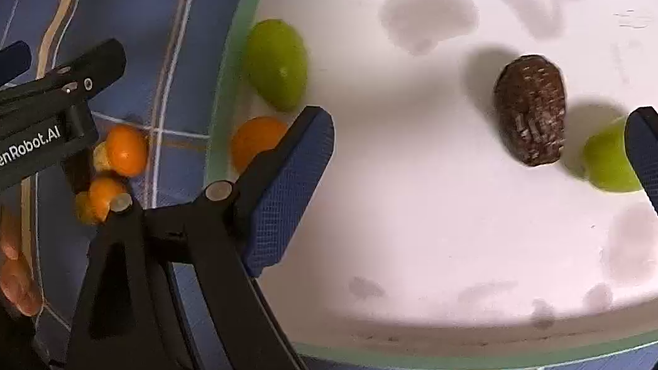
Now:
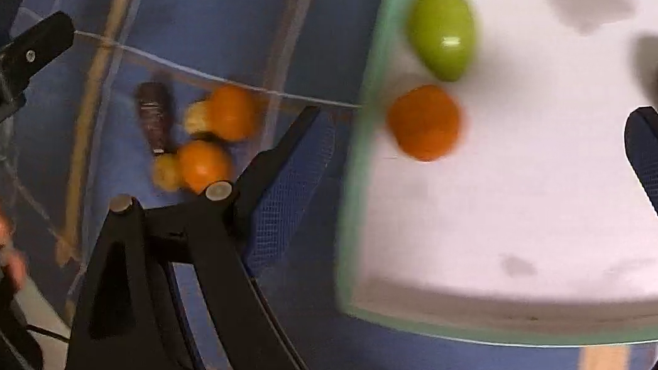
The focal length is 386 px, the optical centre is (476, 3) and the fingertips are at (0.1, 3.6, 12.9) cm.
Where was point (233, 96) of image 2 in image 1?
[126, 136]
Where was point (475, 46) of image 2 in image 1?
[306, 75]
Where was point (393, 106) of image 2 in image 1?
[233, 139]
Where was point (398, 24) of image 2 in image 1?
[238, 61]
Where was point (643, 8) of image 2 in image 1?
[484, 20]
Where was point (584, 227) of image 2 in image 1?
[428, 249]
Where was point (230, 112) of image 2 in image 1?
[125, 150]
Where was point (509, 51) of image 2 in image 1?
[342, 78]
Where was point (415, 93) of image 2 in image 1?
[247, 126]
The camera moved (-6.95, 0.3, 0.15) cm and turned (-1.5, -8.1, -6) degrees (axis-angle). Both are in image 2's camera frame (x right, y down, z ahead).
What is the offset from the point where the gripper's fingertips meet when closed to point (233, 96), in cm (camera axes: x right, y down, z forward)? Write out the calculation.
Same point in image 1: (126, 136)
Lens distortion: too large to triangulate
Depth ≈ 19.3 cm
Right of the camera ≈ -14.5 cm
Down from the camera ≈ 5.6 cm
Offset = (right, down, depth) − fingertips = (-14.5, 5.6, 19.3) − (0.1, 3.6, 12.9) = (-14.6, 2.0, 6.4) cm
Would the fingertips close on that exact spot? no
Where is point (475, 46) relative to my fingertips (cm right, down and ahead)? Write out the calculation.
Same point in image 1: (306, 75)
Lens distortion: too large to triangulate
Depth ≈ 20.5 cm
Right of the camera = (x − centre x) × depth ÷ focal length = (475 − 476) × 20.5 ÷ 386 = -0.1 cm
Down from the camera = (y − centre y) × depth ÷ focal length = (46 − 3) × 20.5 ÷ 386 = 2.3 cm
Offset = (right, down, depth) − fingertips = (-0.1, 2.3, 20.5) − (0.1, 3.6, 12.9) = (-0.2, -1.3, 7.6) cm
Would the fingertips close on that exact spot? no
